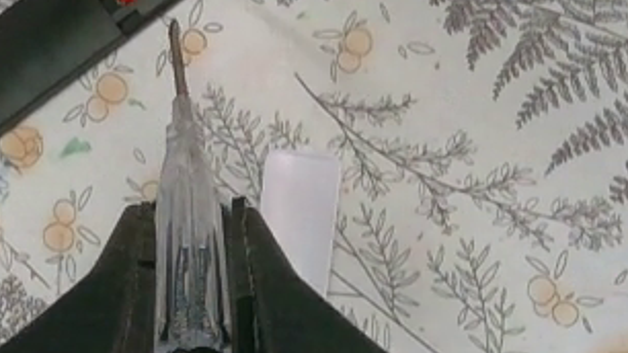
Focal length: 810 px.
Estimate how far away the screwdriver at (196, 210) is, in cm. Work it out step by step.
True size ≈ 1.1 cm
Endpoints: (157, 210), (220, 210)
Size in the image = 220 − 157 = 63 px
Depth = focal length × true size ÷ size in the image = 810 × 1.1 ÷ 63 = 14.1 cm
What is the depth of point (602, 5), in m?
0.271
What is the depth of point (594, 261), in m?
0.266
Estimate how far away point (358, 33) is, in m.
0.290
